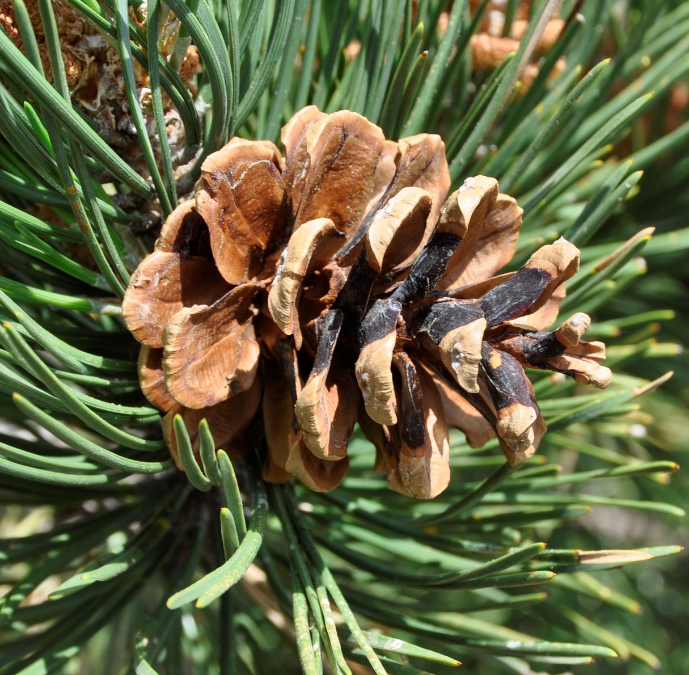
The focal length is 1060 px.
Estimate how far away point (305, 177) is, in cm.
13.7
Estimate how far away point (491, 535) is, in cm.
16.9
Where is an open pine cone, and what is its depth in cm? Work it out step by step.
Location: (350, 306)
Opposite edges: (136, 275), (601, 347)
Span in pixels = sqrt((601 - 136)^2 + (347 - 275)^2) = 471 px
True span ≈ 6.0 cm
Depth = focal length * true span / span in pixels = 1060 * 6.0 / 471 = 13.5 cm
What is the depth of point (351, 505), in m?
0.169
